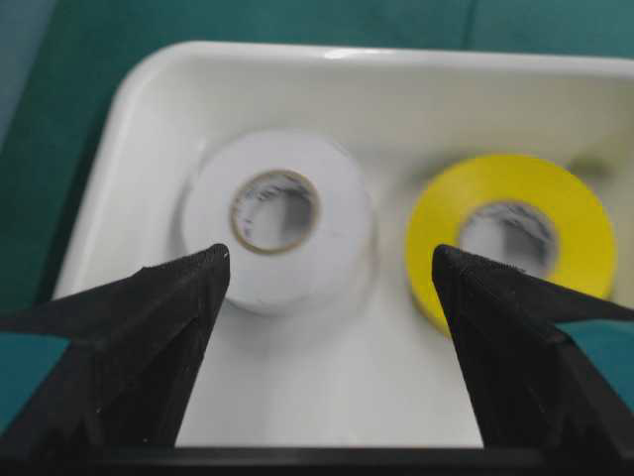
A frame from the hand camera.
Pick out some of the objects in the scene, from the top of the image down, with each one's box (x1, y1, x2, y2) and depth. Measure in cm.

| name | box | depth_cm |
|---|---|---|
| white tape roll | [182, 130, 372, 313] | 26.1 |
| yellow tape roll | [405, 155, 616, 335] | 22.1 |

